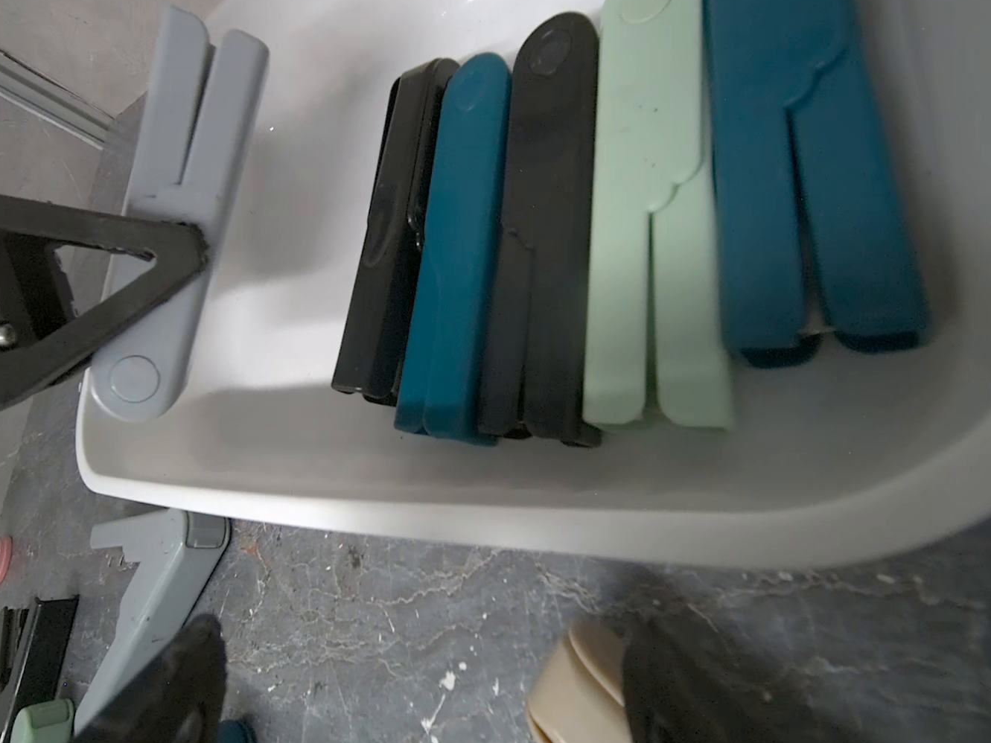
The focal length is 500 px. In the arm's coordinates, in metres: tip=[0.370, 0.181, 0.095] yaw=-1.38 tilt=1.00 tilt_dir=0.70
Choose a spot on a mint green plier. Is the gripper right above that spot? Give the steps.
Mint green plier: pixel (645, 192)
Spot straight below the gripper: (594, 608)
Error right in the picture ≈ 0.040 m
Error up in the picture ≈ 0.107 m
Picture right, in the arm's axes = (cos(yaw), sin(yaw)) = (cos(-1.38), sin(-1.38)) = (0.190, -0.982)
Picture up, in the arm's axes = (-sin(yaw), cos(yaw)) = (0.982, 0.190)
Move = error right · picture right + error up · picture up = 0.040 · (0.190, -0.982) + 0.107 · (0.982, 0.190) = (0.113, -0.019) m
Goal = tip + move = (0.370, 0.181) + (0.113, -0.019) = (0.483, 0.162) m
Length of the move = √(0.113² + (-0.019)²) = 0.115 m
Lined up (within 0.02 m)? 0.115 ≥ 0.02, so no
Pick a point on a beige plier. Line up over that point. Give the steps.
Beige plier: pixel (576, 694)
Spot straight below the gripper: (594, 608)
Error right in the picture ≈ 0.005 m, ignoring height (the point only appears left of the landing spot because of the viewpoint)
Error up in the picture ≈ -0.016 m
Picture right, in the arm's axes = (cos(yaw), sin(yaw)) = (cos(-1.38), sin(-1.38)) = (0.190, -0.982)
Picture up, in the arm's axes = (-sin(yaw), cos(yaw)) = (0.982, 0.190)
Move = error right · picture right + error up · picture up = 0.005 · (0.190, -0.982) + (-0.016) · (0.982, 0.190) = (-0.015, -0.008) m
Goal = tip + move = (0.370, 0.181) + (-0.015, -0.008) = (0.355, 0.173) m
Length of the move = √((-0.015)² + (-0.008)²) = 0.017 m
Lined up before moving (within 0.02 m)? 0.017 < 0.02, so yes
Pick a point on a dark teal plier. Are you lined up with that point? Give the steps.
Dark teal plier: pixel (457, 238)
Spot straight below the gripper: (594, 608)
Error right in the picture ≈ -0.024 m
Error up in the picture ≈ 0.116 m
Picture right, in the arm's axes = (cos(yaw), sin(yaw)) = (cos(-1.38), sin(-1.38)) = (0.190, -0.982)
Picture up, in the arm's axes = (-sin(yaw), cos(yaw)) = (0.982, 0.190)
Move = error right · picture right + error up · picture up = -0.024 · (0.190, -0.982) + 0.116 · (0.982, 0.190) = (0.109, 0.046) m
Goal = tip + move = (0.370, 0.181) + (0.109, 0.046) = (0.479, 0.227) m
Length of the move = √(0.109² + 0.046²) = 0.118 m
Lined up (within 0.02 m)? 0.118 ≥ 0.02, so no
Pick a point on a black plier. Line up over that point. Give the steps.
Black plier: pixel (390, 231)
Spot straight below the gripper: (594, 608)
Error right in the picture ≈ -0.053 m
Error up in the picture ≈ 0.127 m
Picture right, in the arm's axes = (cos(yaw), sin(yaw)) = (cos(-1.38), sin(-1.38)) = (0.190, -0.982)
Picture up, in the arm's axes = (-sin(yaw), cos(yaw)) = (0.982, 0.190)
Move = error right · picture right + error up · picture up = -0.053 · (0.190, -0.982) + 0.127 · (0.982, 0.190) = (0.115, 0.076) m
Goal = tip + move = (0.370, 0.181) + (0.115, 0.076) = (0.485, 0.257) m
Length of the move = √(0.115² + 0.076²) = 0.138 m
Lined up before moving (within 0.02 m)? 0.138 ≥ 0.02, so no
